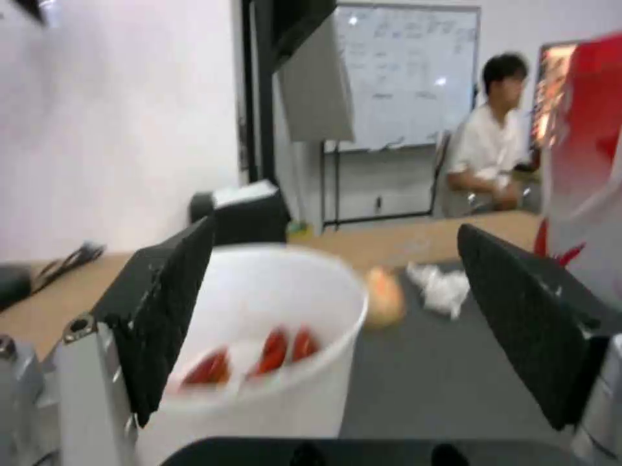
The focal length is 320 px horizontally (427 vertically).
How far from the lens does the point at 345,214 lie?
3.026 meters

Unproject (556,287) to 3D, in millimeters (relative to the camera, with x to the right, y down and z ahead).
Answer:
(66, 11, 82)

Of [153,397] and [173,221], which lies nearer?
[153,397]

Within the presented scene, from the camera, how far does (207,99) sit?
0.679 meters

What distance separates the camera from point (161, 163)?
67.7cm

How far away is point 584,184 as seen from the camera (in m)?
0.394

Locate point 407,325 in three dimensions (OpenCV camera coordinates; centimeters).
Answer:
(13.0, 9.4, 41.8)

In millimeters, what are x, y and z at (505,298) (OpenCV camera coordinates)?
(61, 15, 96)

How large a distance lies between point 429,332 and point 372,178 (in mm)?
2698

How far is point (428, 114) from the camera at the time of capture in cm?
290.0

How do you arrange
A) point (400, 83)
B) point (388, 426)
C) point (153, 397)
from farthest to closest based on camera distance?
point (400, 83), point (388, 426), point (153, 397)

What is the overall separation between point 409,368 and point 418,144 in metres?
2.828

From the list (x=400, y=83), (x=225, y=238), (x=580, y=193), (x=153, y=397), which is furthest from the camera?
(x=400, y=83)

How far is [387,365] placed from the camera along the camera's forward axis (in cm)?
34.9

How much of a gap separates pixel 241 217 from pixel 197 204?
8.8cm

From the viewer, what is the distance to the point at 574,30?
10.020 feet

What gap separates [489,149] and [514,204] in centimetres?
30.0

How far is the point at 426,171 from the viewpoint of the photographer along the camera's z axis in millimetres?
3153

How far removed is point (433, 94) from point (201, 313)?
3.012m

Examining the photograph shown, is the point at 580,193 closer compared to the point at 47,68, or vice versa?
the point at 580,193

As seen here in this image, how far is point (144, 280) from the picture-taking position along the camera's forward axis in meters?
0.085

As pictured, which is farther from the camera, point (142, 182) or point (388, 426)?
point (142, 182)

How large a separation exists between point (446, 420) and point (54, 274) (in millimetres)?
653
